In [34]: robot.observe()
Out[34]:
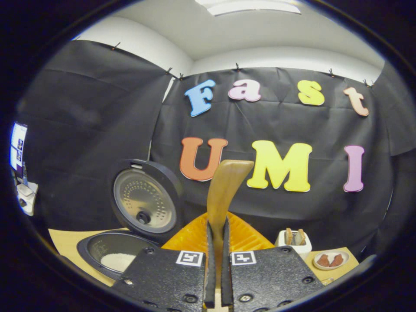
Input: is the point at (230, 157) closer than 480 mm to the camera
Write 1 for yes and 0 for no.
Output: 0
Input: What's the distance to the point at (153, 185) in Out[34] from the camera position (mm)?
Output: It's 336 mm away.
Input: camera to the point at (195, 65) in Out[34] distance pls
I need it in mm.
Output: Looks like 1808 mm.
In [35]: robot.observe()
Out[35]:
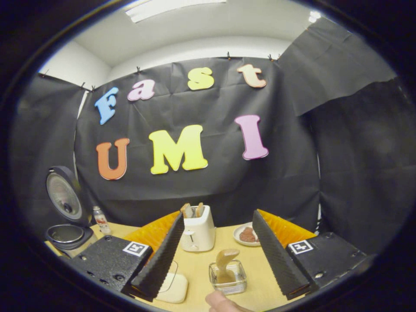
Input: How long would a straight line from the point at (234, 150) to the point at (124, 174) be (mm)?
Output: About 735 mm, straight-line.
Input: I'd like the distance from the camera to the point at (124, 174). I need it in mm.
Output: Somewhere near 799 mm.
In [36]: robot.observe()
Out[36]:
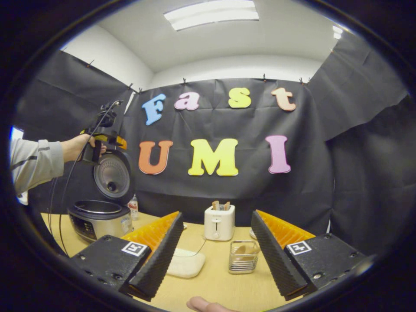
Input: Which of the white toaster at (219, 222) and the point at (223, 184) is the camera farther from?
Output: That's the point at (223, 184).
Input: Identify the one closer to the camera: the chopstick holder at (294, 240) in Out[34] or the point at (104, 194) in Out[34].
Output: The chopstick holder at (294, 240) in Out[34] is the nearer one.
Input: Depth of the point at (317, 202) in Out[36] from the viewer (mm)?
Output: 723 mm.
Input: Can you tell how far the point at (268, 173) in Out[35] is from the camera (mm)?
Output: Roughly 794 mm.
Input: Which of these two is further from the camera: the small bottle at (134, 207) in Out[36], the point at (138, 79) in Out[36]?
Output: That's the point at (138, 79) in Out[36].
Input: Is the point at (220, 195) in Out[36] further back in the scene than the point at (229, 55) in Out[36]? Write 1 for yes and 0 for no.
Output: 0
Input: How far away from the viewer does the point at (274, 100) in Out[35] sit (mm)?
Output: 841 mm, roughly.
